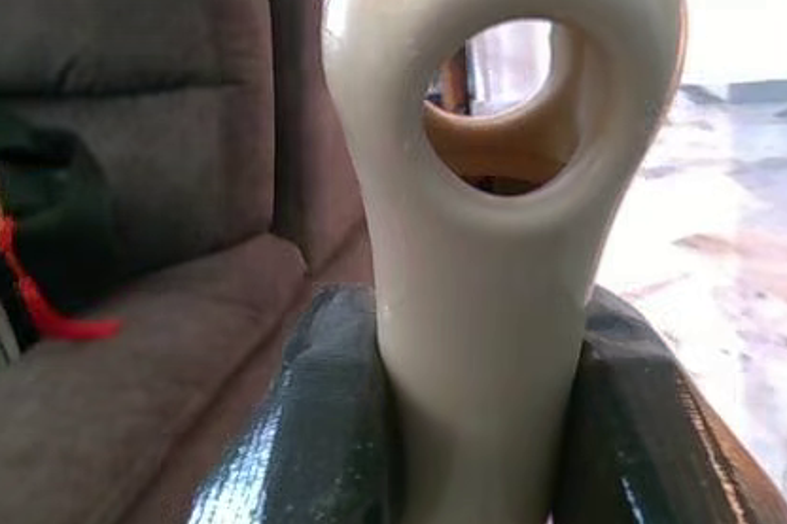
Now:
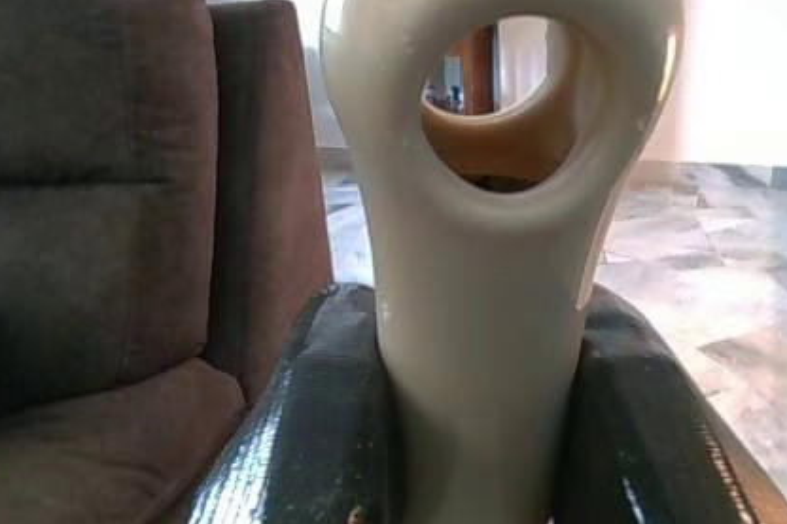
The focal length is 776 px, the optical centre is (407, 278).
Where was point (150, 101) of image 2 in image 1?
[226, 17]
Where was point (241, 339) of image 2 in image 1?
[301, 218]
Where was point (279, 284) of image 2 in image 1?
[326, 174]
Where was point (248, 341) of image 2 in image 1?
[307, 220]
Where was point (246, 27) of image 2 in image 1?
out of view
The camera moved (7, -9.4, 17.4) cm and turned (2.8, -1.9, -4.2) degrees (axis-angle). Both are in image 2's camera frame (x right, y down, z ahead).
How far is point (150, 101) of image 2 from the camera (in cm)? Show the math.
Match in image 1: (226, 17)
Lens distortion: small
With the camera's turn undone = (226, 17) rotated by (-2.8, 1.9, 4.2) degrees = (273, 49)
Shift in x = 273 - 150 = 123 px
Pixels from centre = 273 - 407 = -134 px
Depth = (focal length · move right - pixels from centre · move ahead) / shift = (776 · 7 - (-134) · 17.4) / 123 = (5432 - (-2331.6)) / 123 = 7763.6 / 123 = 63.1 cm
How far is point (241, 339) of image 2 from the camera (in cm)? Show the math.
Match in image 1: (301, 218)
Lens distortion: small
With the camera's turn undone = (301, 218) rotated by (-2.8, 1.9, 4.2) degrees = (331, 250)
Shift in x = 331 - 241 = 90 px
Pixels from centre = 331 - 407 = -76 px
Depth = (focal length · move right - pixels from centre · move ahead) / shift = (776 · 7 - (-76) · 17.4) / 90 = (5432 - (-1322.4)) / 90 = 6754.4 / 90 = 75.0 cm
